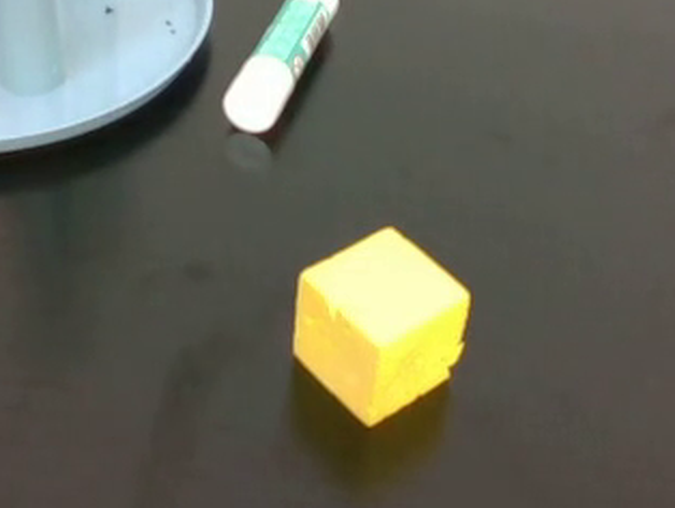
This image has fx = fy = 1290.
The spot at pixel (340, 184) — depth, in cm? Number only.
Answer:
46.1
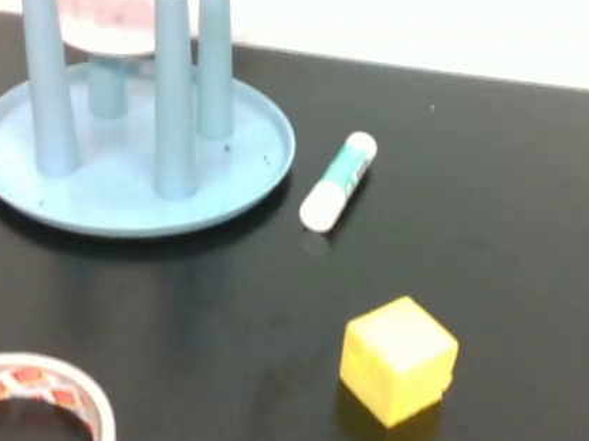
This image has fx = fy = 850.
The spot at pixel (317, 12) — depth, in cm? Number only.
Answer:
66.3
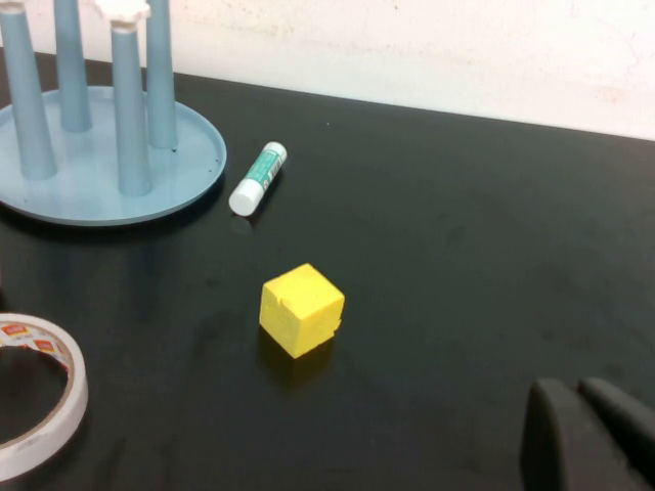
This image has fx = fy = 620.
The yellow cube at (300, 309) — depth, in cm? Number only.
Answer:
35.9
